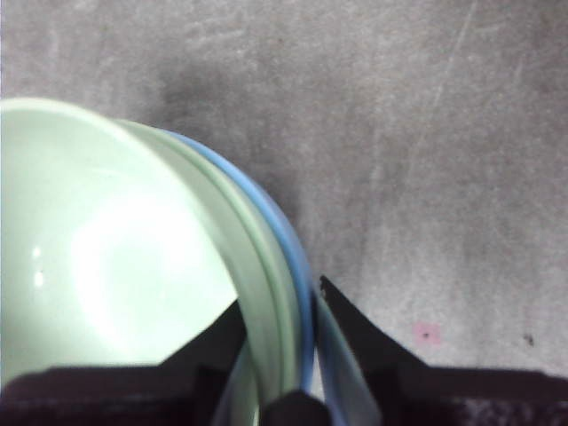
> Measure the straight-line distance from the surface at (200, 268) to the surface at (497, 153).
12.6 centimeters
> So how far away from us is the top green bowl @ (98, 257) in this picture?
15.9 centimeters
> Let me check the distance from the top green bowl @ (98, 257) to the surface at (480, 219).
15.4 centimeters
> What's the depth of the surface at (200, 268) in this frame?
15.1 centimeters
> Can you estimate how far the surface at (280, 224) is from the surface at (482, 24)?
12.3 centimeters
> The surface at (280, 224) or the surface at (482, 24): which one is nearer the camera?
The surface at (280, 224)
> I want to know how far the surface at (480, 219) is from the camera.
16.3 centimeters
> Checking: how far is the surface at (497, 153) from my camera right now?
16.2 centimeters
